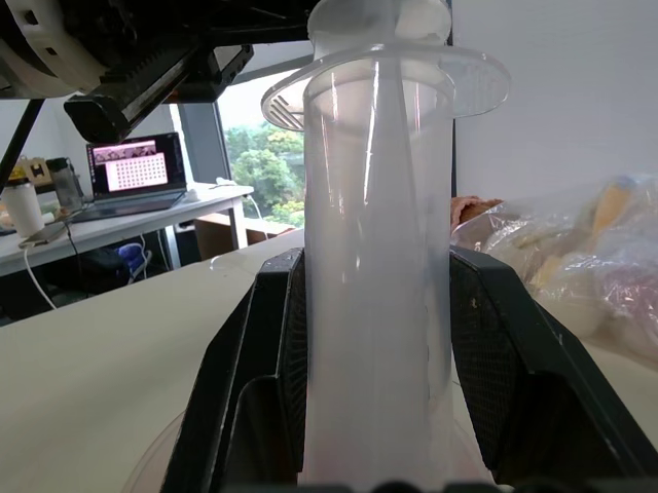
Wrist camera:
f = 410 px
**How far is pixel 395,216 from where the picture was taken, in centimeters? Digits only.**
8.2

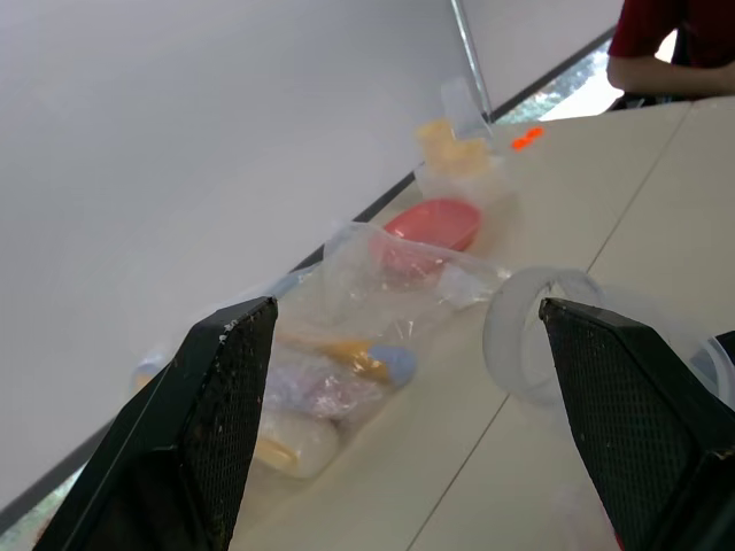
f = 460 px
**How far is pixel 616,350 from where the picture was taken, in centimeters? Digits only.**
7.5

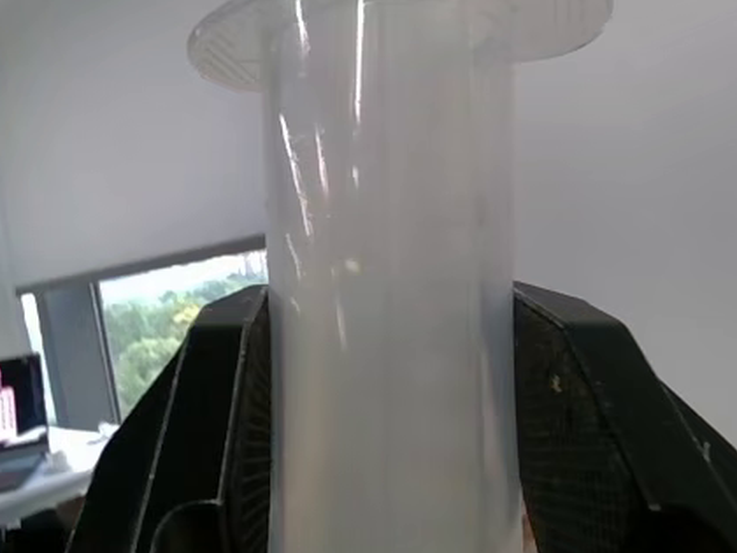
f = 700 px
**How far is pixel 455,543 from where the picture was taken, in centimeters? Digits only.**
8.9

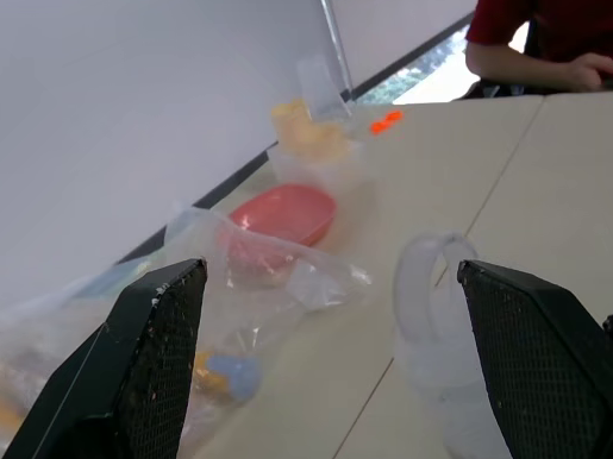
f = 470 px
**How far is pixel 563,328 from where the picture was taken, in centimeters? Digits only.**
6.9

